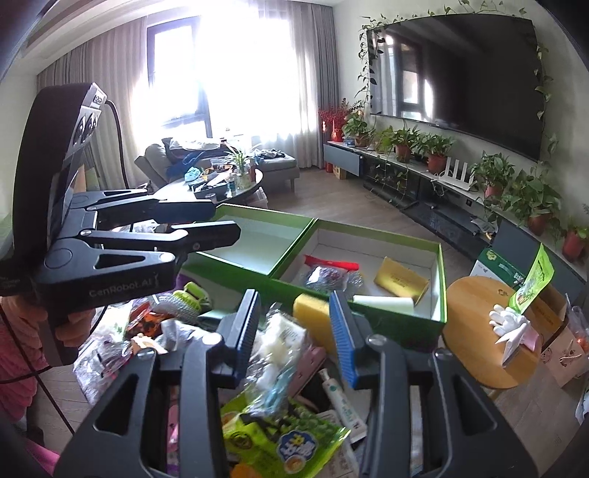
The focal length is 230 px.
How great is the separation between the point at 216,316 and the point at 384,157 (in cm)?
186.6

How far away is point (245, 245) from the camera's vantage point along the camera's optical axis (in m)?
0.546

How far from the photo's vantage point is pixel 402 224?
5.206 feet

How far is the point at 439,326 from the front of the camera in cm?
24.8

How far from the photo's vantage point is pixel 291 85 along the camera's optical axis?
7.485ft

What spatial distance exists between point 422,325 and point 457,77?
1.660 m

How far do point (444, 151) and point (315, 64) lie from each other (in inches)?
75.06

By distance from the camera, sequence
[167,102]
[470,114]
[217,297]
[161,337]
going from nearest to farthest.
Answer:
[161,337]
[217,297]
[470,114]
[167,102]

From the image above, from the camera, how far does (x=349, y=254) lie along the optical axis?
1.611ft

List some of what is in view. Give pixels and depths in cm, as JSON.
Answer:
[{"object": "green-rimmed cardboard box", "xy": [383, 322], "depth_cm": 28.8}]

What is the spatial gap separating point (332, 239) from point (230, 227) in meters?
0.374

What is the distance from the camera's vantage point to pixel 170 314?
0.309 metres

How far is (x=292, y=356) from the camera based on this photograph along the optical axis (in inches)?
8.70

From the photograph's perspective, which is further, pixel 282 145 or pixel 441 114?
pixel 282 145

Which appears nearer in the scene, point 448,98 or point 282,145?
point 448,98

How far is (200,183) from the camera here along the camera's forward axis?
3.857 feet

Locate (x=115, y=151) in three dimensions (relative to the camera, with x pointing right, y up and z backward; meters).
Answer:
(-2.057, 1.001, -1.810)

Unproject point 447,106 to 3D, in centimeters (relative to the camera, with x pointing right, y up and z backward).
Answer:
(107.3, 95.0, -112.8)
